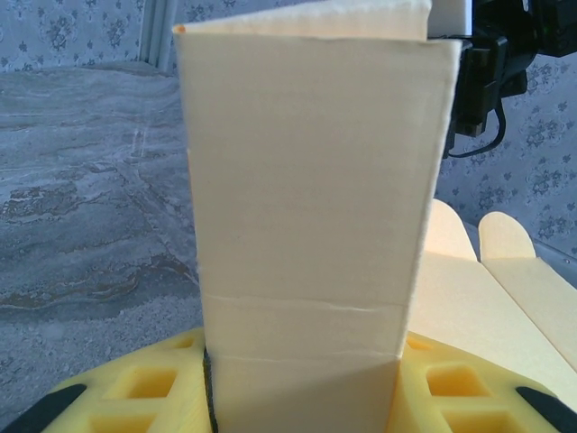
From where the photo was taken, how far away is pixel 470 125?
0.230 meters

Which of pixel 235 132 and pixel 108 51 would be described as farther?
pixel 108 51

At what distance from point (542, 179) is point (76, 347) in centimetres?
67.6

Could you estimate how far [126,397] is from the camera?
61 millimetres

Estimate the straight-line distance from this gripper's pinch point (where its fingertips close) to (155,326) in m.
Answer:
0.182

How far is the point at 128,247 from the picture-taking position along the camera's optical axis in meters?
0.289

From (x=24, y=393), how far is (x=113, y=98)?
0.414 meters

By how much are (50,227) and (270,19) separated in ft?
0.976

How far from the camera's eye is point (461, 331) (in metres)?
0.186

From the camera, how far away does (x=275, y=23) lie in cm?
4.8

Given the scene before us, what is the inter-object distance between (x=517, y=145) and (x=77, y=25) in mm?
728

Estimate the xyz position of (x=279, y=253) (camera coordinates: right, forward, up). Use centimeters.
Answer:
(-0.2, 6.0, -0.6)

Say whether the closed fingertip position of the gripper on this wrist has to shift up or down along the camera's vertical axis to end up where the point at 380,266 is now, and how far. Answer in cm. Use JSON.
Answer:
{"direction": "up", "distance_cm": 2.7}

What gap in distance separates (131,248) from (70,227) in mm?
50

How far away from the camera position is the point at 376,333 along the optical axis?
6.4 cm

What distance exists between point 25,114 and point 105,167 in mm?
122

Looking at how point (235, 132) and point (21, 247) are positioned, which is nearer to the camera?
point (235, 132)

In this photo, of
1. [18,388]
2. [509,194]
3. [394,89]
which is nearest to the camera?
[394,89]

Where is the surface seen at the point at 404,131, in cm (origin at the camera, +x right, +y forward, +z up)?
(1.6, 5.2, 1.3)

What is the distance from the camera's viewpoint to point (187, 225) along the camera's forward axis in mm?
336

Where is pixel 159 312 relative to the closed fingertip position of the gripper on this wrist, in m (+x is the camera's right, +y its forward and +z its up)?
(-0.097, 0.159, -0.033)

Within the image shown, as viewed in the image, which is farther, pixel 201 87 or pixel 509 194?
pixel 509 194

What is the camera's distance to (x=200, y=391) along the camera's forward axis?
6.2cm

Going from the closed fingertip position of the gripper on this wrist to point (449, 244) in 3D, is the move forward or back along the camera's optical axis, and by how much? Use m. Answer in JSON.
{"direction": "forward", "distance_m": 0.149}

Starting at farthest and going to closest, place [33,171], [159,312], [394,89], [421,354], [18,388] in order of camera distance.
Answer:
[33,171] → [159,312] → [18,388] → [421,354] → [394,89]

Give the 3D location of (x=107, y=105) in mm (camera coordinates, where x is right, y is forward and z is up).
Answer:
(-248, 470, 150)

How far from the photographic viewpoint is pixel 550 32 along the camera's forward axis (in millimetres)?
237
